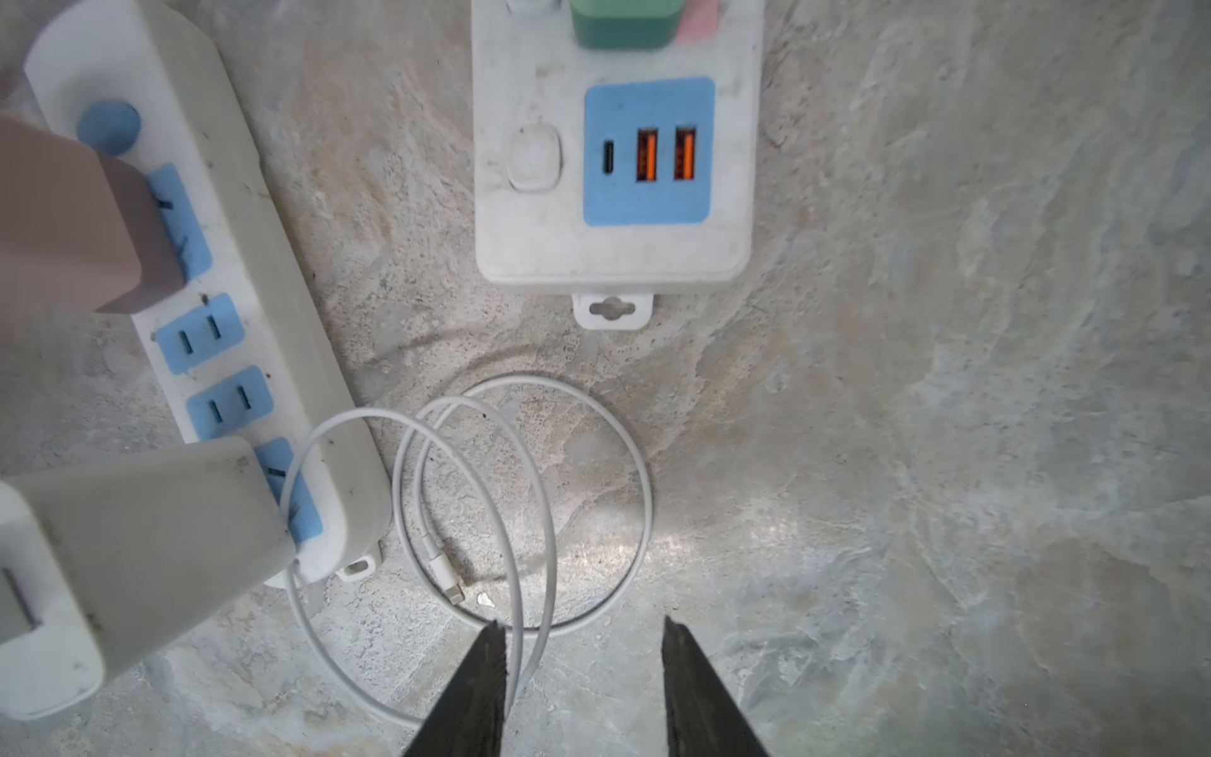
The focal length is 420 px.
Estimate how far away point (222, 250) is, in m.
0.146
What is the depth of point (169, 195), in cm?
14.3
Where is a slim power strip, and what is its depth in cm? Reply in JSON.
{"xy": [615, 137], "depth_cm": 11.7}
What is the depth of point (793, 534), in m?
0.153
